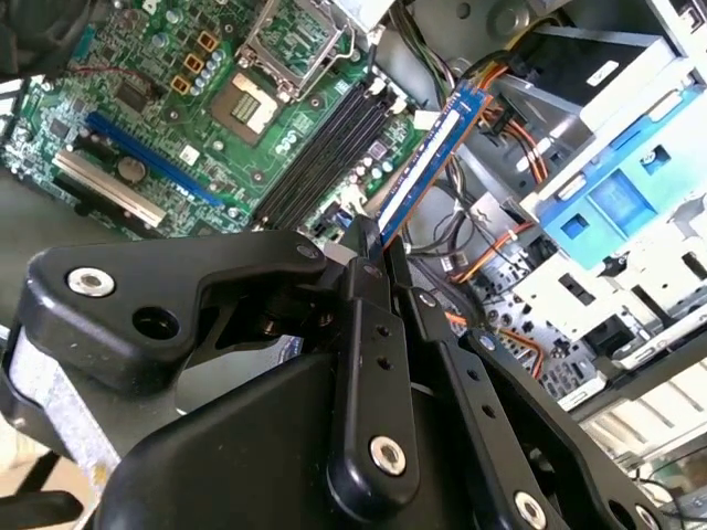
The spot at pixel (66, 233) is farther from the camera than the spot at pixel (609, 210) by 5 inches.
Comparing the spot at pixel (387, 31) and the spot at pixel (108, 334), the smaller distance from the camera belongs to the spot at pixel (108, 334).
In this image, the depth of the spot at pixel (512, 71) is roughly 11 inches.
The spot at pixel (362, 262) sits 5 inches from the camera.
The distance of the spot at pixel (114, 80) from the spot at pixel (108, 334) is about 12 inches.
